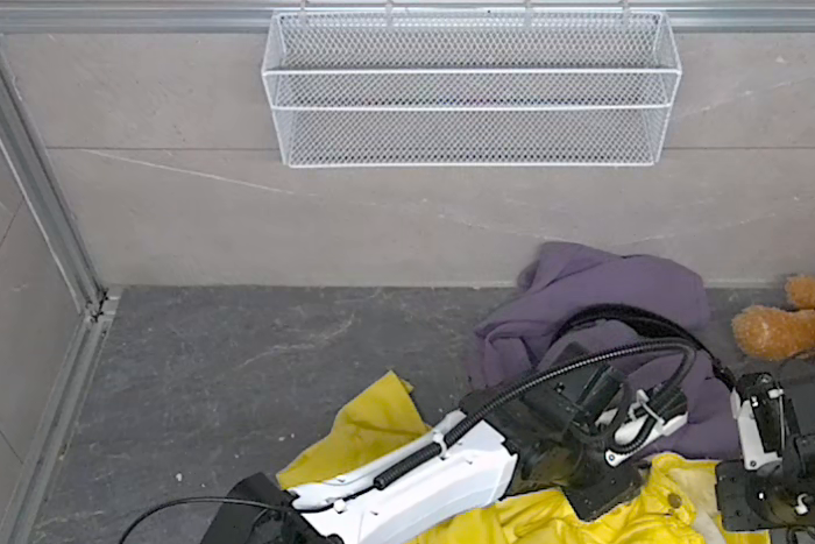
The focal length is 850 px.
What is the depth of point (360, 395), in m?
1.095
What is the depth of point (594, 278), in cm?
120.1
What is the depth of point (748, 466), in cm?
79.9
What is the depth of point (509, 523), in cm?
92.3
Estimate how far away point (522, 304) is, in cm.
117.7
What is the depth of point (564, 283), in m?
1.186
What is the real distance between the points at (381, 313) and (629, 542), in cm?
50.1
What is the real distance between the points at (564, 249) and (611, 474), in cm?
47.9
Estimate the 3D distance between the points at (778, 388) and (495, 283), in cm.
61.6
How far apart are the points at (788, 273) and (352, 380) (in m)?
0.650
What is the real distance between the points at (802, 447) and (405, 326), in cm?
63.1
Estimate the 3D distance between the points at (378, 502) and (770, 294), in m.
0.865
